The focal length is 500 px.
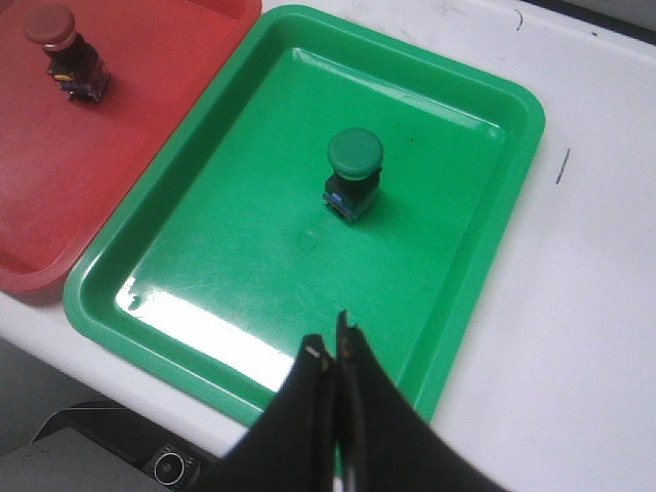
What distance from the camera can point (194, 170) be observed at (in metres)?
0.409

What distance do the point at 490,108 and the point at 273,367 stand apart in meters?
0.277

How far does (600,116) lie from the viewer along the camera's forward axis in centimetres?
44.5

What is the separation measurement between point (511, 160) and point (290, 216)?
0.179 metres

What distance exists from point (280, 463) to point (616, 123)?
47.4 cm

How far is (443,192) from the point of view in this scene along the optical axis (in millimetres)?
410

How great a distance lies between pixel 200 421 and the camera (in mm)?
337

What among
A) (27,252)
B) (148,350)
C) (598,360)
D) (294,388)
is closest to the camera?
(294,388)

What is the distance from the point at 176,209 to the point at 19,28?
0.827 feet

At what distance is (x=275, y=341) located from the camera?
35.9cm

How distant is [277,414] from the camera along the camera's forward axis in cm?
7.9

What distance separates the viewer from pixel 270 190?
409mm

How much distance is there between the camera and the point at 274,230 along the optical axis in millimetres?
395

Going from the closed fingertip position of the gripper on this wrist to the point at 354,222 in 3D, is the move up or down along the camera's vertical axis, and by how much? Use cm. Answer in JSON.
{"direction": "up", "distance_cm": 4.1}

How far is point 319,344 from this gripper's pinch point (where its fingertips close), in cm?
0.9

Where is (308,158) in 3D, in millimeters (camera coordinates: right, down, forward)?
(-14, -63, 422)

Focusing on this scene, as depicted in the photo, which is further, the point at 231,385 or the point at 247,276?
the point at 247,276

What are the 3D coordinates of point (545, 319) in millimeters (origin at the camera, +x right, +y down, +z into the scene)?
(161, 62, 369)

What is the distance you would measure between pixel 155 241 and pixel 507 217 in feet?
0.874

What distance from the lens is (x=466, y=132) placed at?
1.427ft

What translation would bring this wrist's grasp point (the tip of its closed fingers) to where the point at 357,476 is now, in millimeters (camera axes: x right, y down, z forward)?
(1, -1, -51)

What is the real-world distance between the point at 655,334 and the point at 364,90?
298mm

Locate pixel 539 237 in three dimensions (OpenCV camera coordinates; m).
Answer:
(0.168, 0.003, 0.396)

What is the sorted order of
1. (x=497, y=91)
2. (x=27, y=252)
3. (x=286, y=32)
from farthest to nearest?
(x=286, y=32) > (x=497, y=91) > (x=27, y=252)

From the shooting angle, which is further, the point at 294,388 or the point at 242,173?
the point at 242,173

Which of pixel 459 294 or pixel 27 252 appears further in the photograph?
pixel 27 252

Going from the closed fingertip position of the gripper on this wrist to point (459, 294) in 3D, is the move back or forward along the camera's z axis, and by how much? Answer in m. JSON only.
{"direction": "forward", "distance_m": 0.229}
